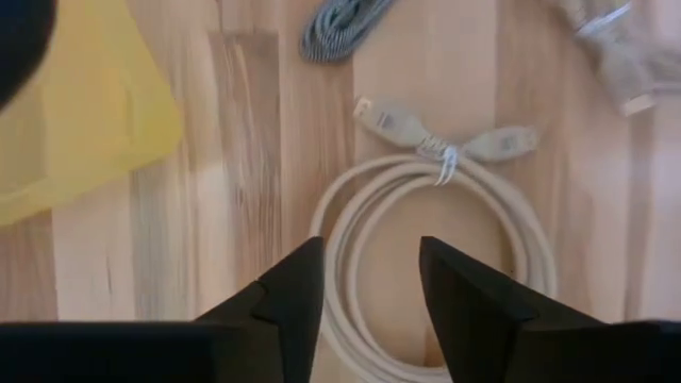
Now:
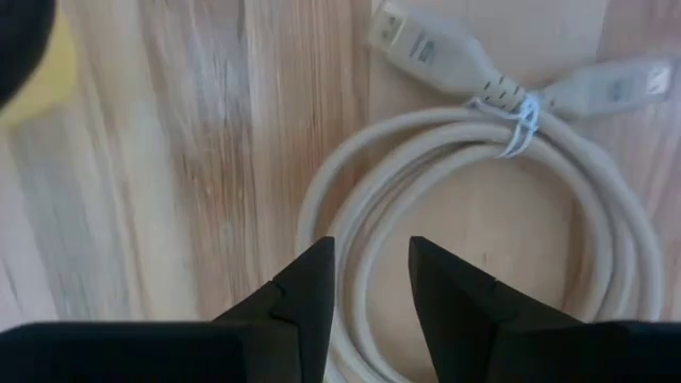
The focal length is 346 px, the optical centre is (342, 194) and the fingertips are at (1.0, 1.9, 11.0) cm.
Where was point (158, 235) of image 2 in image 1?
[213, 245]
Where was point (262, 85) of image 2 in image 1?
[288, 144]
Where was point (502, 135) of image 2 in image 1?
[436, 170]
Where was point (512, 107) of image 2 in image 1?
[440, 152]
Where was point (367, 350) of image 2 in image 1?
[366, 336]
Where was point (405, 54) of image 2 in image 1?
[374, 124]
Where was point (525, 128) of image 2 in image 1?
[449, 164]
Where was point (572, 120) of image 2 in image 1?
[484, 163]
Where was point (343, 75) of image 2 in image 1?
[338, 136]
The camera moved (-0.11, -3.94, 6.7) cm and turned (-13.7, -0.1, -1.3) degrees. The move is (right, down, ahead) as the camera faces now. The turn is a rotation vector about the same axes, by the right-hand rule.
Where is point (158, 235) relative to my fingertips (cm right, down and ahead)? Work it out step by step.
In image 1: (213, 245)
Lens distortion: small
Without the rotation = (213, 245) rotated by (13.7, 0.1, 1.3) degrees = (214, 159)
Shift in y = 159 - 235 = -76 px
Pixels from centre = 159 - 194 = -35 px
Depth = (focal length * move down - pixels from centre * move ahead) / shift = (346 * (-3.94) - (-35) * 6.7) / (-76) = (-1363.24 - (-234.5)) / (-76) = -1128.74 / (-76) = 14.9 cm
Right of the camera = (x - centre x) * depth / focal length = (158 - 342) * 14.9 / 346 = -7.9 cm
Down from the camera = (y - centre y) * depth / focal length = (235 - 194) * 14.9 / 346 = 1.8 cm
Offset = (right, down, depth) - fingertips = (-7.9, 1.8, 14.9) - (1.0, 1.9, 11.0) = (-8.9, -0.1, 3.9) cm
Between the fingers? no
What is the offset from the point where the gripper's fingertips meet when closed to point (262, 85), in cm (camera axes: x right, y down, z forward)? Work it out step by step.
In image 1: (288, 144)
Lens distortion: small
Without the rotation = (288, 144) rotated by (13.7, 0.1, 1.3) degrees = (287, 53)
Shift in y = 53 - 85 = -32 px
Pixels from centre = 53 - 194 = -141 px
Depth = (focal length * move down - pixels from centre * move ahead) / shift = (346 * (-3.94) - (-141) * 6.7) / (-32) = (-1363.24 - (-944.7)) / (-32) = -418.54 / (-32) = 13.1 cm
Right of the camera = (x - centre x) * depth / focal length = (262 - 342) * 13.1 / 346 = -3.0 cm
Down from the camera = (y - centre y) * depth / focal length = (85 - 194) * 13.1 / 346 = -4.1 cm
Offset = (right, down, depth) - fingertips = (-3.0, -4.1, 13.1) - (1.0, 1.9, 11.0) = (-4.0, -6.0, 2.1) cm
Between the fingers? no
